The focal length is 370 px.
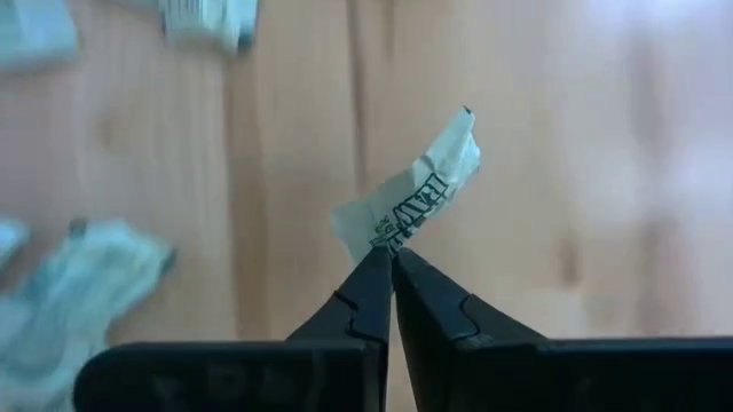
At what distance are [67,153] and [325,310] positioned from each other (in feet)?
0.323

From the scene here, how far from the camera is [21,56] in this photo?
0.105 meters

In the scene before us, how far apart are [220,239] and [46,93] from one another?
0.066 metres

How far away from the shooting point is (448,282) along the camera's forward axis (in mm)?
82

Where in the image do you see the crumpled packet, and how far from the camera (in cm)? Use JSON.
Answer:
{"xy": [388, 234], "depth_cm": 10.8}

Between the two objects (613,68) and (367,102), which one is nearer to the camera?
(367,102)

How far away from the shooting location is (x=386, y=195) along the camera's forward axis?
0.353 ft

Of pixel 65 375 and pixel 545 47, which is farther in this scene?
pixel 545 47

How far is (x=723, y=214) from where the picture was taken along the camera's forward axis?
0.162 metres

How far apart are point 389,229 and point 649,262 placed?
12.1cm

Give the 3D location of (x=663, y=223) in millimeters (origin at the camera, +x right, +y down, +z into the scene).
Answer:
(126, 8, 155)

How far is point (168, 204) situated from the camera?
0.381ft

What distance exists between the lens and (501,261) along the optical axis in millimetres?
139

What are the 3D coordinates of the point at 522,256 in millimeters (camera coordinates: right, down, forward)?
(60, 20, 141)

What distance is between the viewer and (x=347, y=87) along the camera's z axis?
0.129 m

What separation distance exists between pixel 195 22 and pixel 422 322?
107 mm

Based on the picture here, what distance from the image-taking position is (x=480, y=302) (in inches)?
2.81
